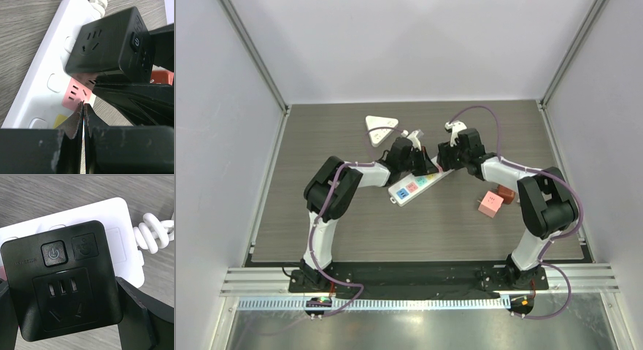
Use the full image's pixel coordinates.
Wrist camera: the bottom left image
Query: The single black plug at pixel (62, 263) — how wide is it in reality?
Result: 5.8 centimeters
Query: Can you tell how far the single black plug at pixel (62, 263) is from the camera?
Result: 10.8 centimeters
